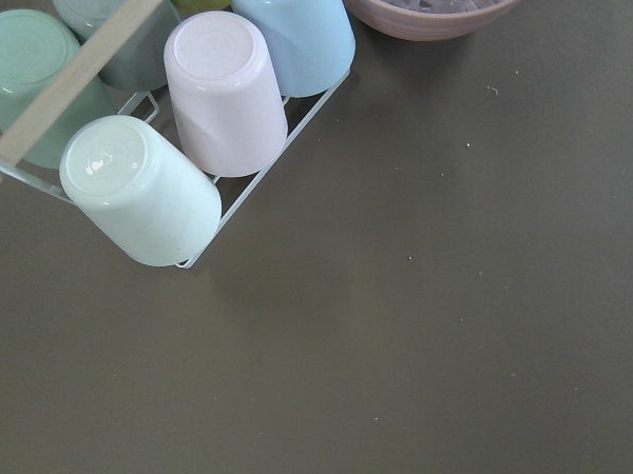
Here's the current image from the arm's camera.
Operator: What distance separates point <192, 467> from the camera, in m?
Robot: It's about 0.391 m away.
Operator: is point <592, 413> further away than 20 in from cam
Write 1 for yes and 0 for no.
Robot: 0
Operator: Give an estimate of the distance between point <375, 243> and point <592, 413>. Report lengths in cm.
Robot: Straight line: 22.2 cm.
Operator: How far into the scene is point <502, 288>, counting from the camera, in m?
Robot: Roughly 0.406 m from the viewpoint.
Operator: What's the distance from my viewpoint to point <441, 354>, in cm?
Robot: I'd say 39.9 cm.
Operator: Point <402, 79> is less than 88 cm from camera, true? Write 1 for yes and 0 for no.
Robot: 1
